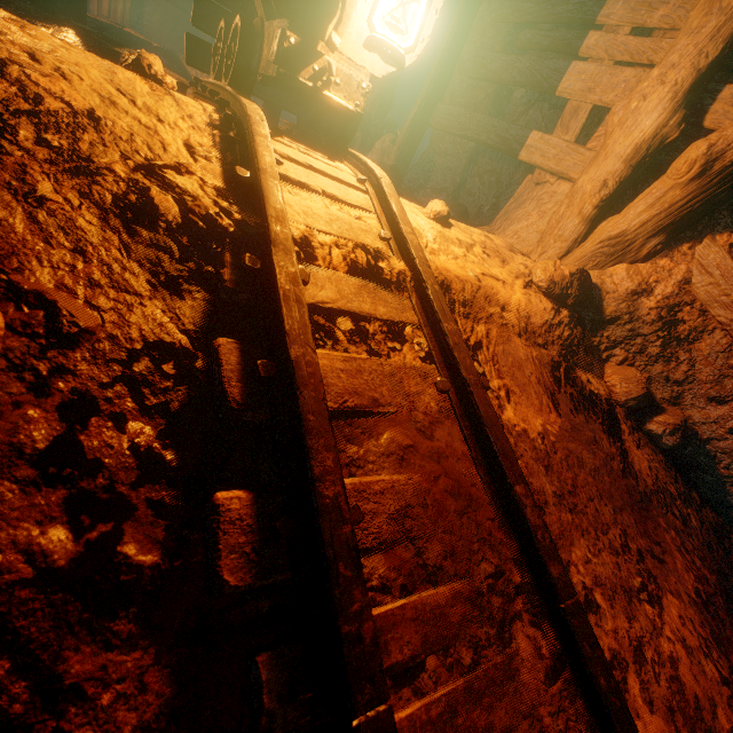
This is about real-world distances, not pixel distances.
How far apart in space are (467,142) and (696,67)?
302 centimetres

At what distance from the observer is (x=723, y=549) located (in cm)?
226

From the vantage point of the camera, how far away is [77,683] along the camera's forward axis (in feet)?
1.98

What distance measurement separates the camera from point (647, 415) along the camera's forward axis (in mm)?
2463

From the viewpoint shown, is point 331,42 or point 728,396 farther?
point 728,396

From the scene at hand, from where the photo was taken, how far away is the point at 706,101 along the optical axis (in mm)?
2346

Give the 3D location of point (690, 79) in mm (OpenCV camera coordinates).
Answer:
(1973, -1749, 2234)

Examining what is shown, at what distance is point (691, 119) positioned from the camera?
2.40 meters

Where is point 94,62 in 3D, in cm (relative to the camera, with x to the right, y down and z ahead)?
(-102, -114, 138)

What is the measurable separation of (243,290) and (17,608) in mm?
863

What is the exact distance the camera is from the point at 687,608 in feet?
5.05

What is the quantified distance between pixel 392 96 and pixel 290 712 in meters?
6.73

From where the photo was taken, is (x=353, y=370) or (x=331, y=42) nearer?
(x=353, y=370)

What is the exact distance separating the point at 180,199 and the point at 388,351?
0.85 meters

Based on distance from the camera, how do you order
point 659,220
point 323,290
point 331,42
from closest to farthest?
1. point 323,290
2. point 331,42
3. point 659,220

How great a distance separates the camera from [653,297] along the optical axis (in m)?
2.42

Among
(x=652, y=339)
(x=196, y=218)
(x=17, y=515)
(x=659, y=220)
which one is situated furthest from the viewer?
(x=652, y=339)

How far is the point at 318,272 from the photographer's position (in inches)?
55.5

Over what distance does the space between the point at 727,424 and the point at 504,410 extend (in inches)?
75.8

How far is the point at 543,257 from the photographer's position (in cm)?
284

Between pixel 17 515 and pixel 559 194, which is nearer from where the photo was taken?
pixel 17 515

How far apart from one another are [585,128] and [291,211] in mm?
3210

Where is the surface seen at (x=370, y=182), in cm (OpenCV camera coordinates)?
(2, -105, 210)
